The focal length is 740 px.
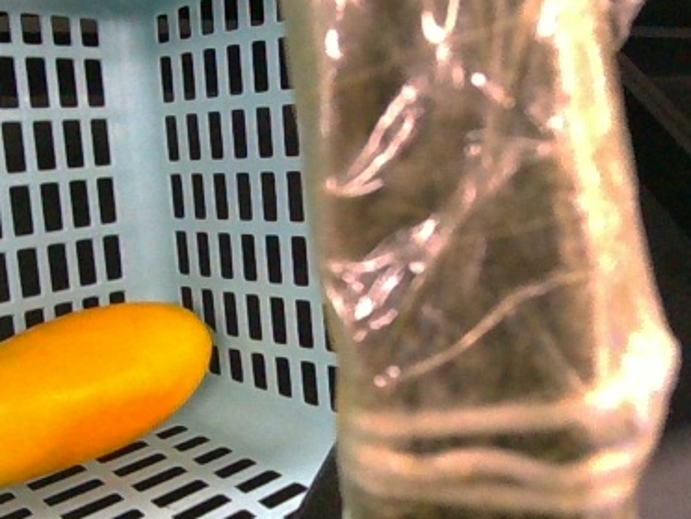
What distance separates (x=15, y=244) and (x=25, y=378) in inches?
2.31

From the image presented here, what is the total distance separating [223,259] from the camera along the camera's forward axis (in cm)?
33.1

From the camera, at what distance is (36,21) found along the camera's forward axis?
31.8cm

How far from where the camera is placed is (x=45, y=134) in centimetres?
32.0

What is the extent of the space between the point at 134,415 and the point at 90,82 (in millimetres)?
147

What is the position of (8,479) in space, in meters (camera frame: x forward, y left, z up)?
(0.284, 0.129, -0.084)

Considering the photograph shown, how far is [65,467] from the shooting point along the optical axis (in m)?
0.298

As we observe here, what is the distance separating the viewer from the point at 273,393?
324 millimetres

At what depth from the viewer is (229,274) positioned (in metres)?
0.330

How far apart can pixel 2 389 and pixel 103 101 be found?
5.24 inches

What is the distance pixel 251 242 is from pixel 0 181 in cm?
10.7

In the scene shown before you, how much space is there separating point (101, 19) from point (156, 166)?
0.068 meters

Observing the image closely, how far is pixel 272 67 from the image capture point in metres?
0.286

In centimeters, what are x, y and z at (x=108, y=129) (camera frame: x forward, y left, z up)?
(32.3, 10.3, 5.7)

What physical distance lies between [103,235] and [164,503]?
0.128 m

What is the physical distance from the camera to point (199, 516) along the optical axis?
0.268 m

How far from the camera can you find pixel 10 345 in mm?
303

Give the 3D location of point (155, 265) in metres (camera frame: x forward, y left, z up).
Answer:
(0.351, 0.090, -0.003)
